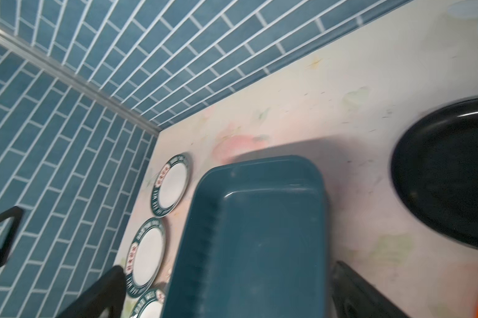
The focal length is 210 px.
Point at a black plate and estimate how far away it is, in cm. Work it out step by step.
Position in the image: (453, 162)
Endpoints: (453, 104), (453, 238)
Size in pixels = 238 − 104 = 134 px
Real size ≈ 14.1 cm
Depth = focal length × real size ÷ size in pixels = 210 × 14.1 ÷ 134 = 22.1 cm
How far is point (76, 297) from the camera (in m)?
0.642
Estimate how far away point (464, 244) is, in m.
0.191
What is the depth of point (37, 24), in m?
0.577
